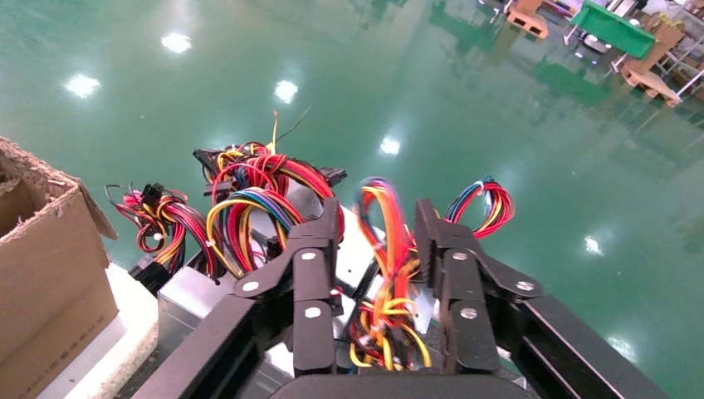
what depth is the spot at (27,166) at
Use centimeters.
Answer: 34.8 centimeters
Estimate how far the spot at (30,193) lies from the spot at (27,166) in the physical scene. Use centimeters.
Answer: 4.9 centimeters
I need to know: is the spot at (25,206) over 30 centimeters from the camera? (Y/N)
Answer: Y
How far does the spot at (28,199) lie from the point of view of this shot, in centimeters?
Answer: 38.8 centimeters
